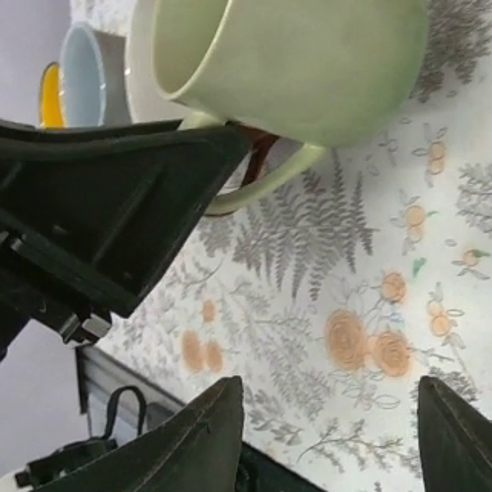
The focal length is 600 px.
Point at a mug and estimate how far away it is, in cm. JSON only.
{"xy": [288, 37], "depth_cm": 20.6}
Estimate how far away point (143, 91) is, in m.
0.382
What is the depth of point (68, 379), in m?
0.789
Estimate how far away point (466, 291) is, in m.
0.307
